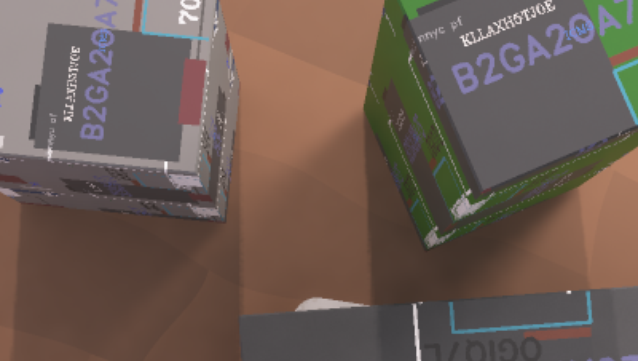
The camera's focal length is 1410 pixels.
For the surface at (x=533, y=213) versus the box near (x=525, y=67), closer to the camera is the box near (x=525, y=67).
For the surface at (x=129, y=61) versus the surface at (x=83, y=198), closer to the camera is the surface at (x=129, y=61).
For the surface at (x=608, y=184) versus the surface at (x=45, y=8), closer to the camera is the surface at (x=45, y=8).
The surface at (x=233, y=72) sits 0.570 meters from the camera.
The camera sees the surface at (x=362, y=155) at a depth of 0.611 meters.
